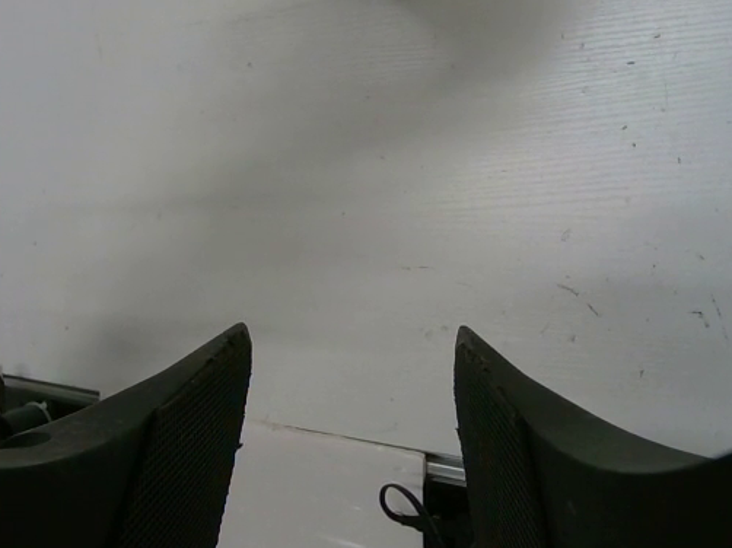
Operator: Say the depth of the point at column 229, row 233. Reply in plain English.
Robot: Along the camera's viewing axis, the point at column 229, row 233 is 22.2 inches out.
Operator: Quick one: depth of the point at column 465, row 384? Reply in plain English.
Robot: In camera coordinates, the point at column 465, row 384 has a depth of 4.9 inches.
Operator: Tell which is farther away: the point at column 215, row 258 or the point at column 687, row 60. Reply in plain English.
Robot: Between the point at column 687, row 60 and the point at column 215, row 258, the one that lies farther from the camera is the point at column 215, row 258.
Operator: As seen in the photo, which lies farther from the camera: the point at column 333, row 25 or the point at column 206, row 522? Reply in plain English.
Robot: Between the point at column 333, row 25 and the point at column 206, row 522, the one lying at greater depth is the point at column 333, row 25.
